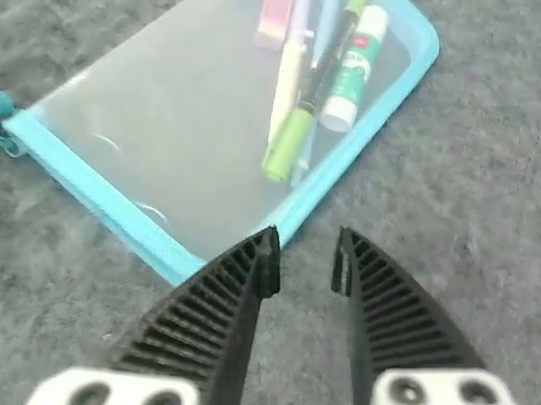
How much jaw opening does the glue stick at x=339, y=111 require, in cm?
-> 1.9 cm
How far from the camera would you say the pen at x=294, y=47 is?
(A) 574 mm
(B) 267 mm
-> (B)
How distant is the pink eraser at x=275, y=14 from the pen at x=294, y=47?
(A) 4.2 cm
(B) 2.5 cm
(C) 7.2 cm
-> (B)
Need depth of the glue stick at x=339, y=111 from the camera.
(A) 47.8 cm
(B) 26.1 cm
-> (B)
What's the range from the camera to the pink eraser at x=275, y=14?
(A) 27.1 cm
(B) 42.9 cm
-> (A)
